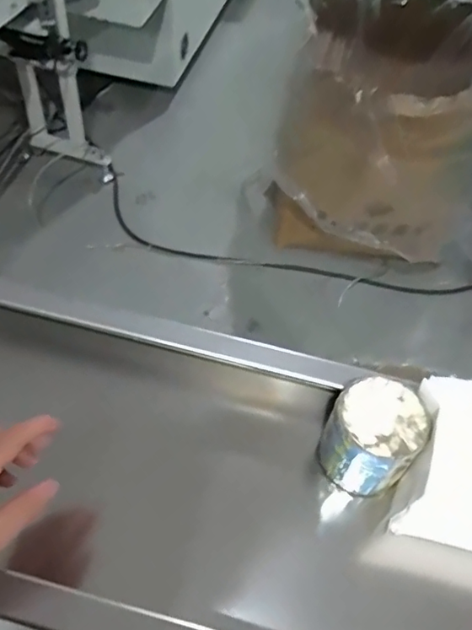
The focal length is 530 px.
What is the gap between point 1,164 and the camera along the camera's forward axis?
2.124m

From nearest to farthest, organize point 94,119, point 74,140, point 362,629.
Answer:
point 362,629 < point 74,140 < point 94,119

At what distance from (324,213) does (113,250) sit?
2.414 feet

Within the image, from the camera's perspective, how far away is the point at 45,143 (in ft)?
7.166

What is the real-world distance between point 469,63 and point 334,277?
2.698 ft

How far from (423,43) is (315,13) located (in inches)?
15.04

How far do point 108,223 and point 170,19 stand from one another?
3.159 feet

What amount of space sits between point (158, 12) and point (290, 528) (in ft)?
7.032

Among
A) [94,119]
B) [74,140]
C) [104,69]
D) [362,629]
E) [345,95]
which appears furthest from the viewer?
[94,119]

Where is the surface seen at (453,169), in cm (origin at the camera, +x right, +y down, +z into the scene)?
(63.6, -42.2, 155.9)

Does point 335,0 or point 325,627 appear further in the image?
point 335,0

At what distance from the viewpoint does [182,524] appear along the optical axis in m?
0.589

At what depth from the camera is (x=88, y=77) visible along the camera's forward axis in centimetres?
243.8

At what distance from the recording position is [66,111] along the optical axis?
2.015 m

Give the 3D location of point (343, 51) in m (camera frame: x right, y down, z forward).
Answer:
(0.364, -0.891, 1.824)

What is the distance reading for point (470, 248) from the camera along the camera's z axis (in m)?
1.928

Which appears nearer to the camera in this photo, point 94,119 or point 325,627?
point 325,627

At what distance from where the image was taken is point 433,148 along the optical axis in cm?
147.2

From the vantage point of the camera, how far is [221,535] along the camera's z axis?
1.906ft

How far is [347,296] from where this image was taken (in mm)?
1785

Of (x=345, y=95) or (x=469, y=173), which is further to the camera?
(x=469, y=173)

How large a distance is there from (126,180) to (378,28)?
1.081 m

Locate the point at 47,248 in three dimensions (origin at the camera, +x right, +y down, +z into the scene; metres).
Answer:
(-0.671, -0.236, 1.903)
